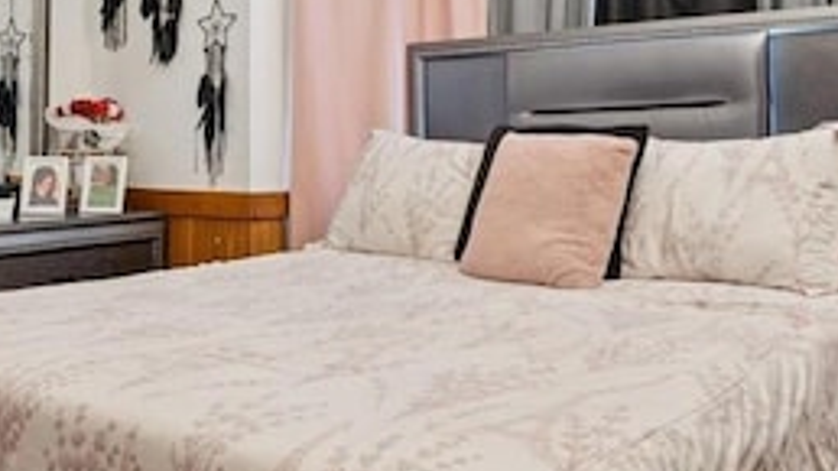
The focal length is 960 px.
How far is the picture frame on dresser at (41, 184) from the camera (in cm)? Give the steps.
Opposite edges: (44, 155), (44, 219)
Actual span ≈ 22.1 cm
Apparent span = 219 - 155 = 64 px
Depth = focal length · actual span / apparent span = 960 · 22.1 / 64 = 331.5 cm
